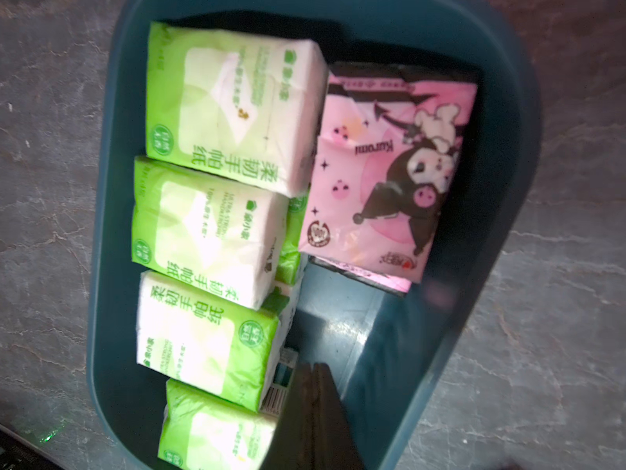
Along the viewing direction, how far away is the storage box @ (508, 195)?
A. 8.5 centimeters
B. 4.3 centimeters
A

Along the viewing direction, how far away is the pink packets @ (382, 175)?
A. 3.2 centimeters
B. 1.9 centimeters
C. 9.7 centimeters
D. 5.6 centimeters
C

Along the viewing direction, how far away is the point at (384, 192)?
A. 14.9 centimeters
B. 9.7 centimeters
B

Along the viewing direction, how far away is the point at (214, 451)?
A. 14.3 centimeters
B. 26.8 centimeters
A

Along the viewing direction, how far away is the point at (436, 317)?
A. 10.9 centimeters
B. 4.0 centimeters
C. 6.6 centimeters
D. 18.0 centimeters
A

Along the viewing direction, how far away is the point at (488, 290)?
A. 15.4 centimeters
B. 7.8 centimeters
A

